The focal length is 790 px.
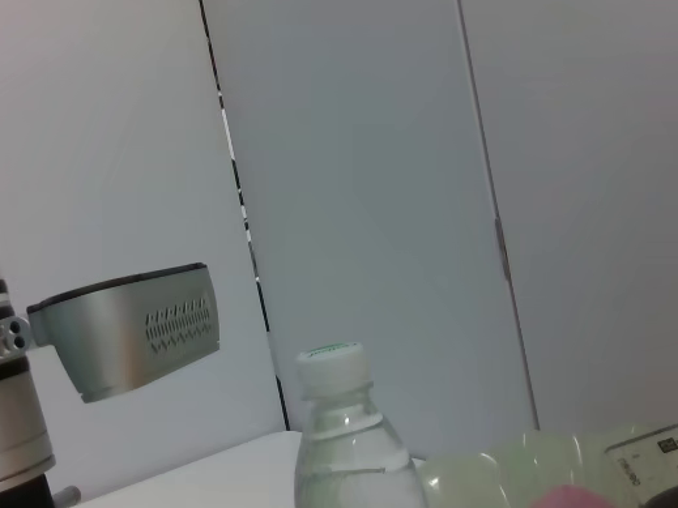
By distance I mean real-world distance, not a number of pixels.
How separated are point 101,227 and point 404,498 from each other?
0.590m

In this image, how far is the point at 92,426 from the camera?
0.830m

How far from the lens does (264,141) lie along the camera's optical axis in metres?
0.858

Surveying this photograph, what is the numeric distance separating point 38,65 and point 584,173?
57.2cm

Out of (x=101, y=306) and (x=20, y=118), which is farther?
(x=20, y=118)

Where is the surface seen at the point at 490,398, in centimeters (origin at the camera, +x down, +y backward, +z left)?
(11.7, -64.5, -12.2)

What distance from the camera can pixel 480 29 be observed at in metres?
0.576

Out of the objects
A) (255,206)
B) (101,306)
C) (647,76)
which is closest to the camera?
(101,306)

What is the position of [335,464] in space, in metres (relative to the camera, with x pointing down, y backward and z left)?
(0.091, -0.342, 0.002)

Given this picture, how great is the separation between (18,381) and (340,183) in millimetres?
462

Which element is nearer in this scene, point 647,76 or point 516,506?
point 647,76

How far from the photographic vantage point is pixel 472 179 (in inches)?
24.07

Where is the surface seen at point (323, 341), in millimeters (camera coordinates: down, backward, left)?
(93, -842, 17)

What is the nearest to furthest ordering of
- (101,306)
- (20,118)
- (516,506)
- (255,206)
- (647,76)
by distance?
1. (101,306)
2. (647,76)
3. (516,506)
4. (20,118)
5. (255,206)

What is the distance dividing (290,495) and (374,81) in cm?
37.4

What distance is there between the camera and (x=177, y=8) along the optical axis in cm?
90.2

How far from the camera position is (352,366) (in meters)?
0.344

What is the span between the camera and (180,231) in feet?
2.920

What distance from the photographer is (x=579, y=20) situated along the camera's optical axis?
0.508 metres

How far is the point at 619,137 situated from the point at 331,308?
38.7cm

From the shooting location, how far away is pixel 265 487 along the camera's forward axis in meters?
0.742

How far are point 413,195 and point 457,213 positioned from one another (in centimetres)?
5.3

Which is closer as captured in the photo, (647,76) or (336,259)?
(647,76)
